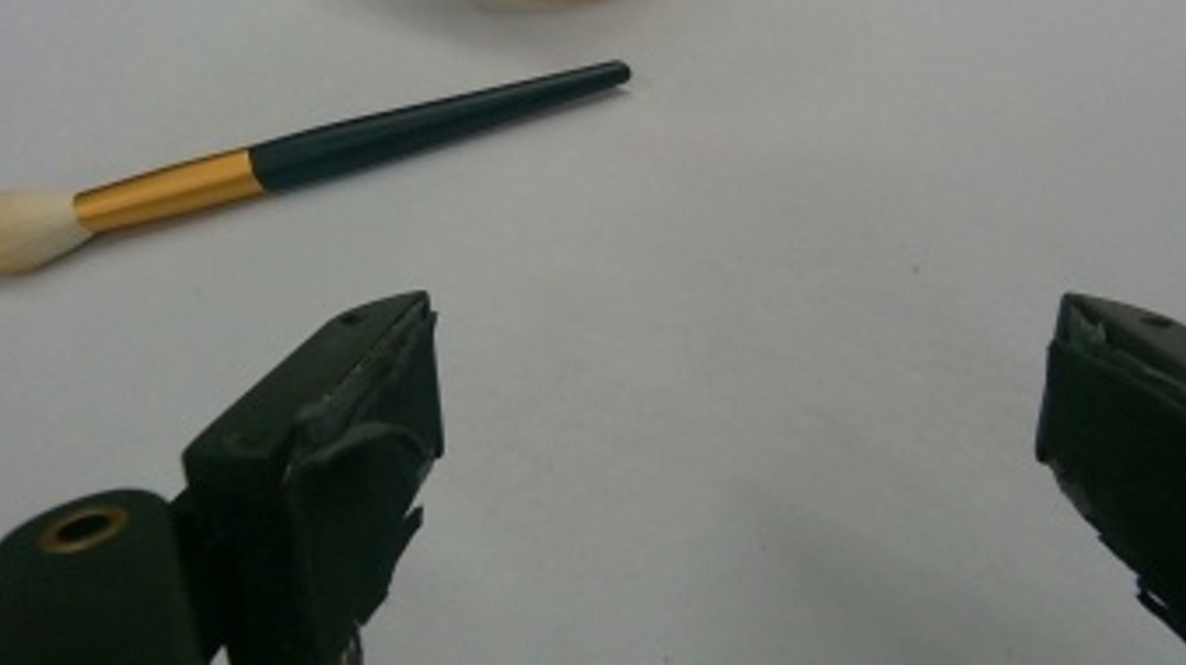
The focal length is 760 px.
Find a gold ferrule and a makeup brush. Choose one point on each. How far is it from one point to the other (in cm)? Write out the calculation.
Gold ferrule: pixel (208, 183), depth ≈ 20.0 cm
Makeup brush: pixel (22, 225), depth ≈ 19.4 cm
Difference in the image plane ≈ 4.6 cm
Depth difference = 20.0 - 19.4 = 0.6 cm
Total distance = √(difference in the image plane² + depth difference²) = √(4.6² + 0.6²) = 4.6 cm
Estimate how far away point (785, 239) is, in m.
0.183
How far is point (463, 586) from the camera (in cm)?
14.8
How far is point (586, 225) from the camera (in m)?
0.191
